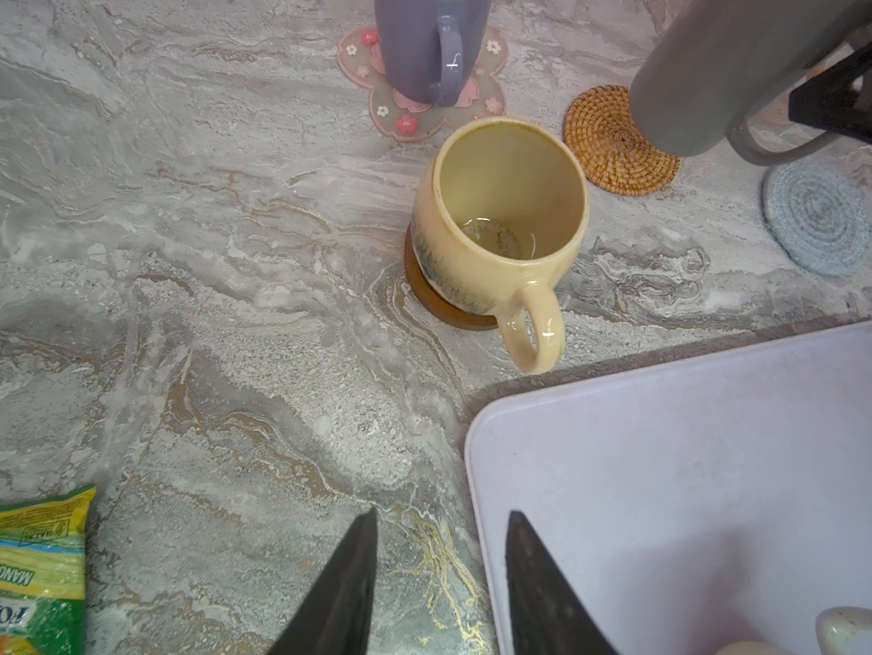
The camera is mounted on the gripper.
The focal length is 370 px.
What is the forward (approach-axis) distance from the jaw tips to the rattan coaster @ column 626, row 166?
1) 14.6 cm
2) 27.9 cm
2)
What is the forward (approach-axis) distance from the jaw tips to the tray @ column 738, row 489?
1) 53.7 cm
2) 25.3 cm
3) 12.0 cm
3)
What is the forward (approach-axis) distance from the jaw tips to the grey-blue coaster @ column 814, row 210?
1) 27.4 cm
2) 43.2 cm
1)
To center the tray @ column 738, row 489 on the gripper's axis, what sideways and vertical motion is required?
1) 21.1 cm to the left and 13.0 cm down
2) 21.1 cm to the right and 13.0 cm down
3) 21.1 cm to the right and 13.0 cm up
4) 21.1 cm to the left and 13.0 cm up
2)
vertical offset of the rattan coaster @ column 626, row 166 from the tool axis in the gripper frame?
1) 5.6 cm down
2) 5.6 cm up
2)
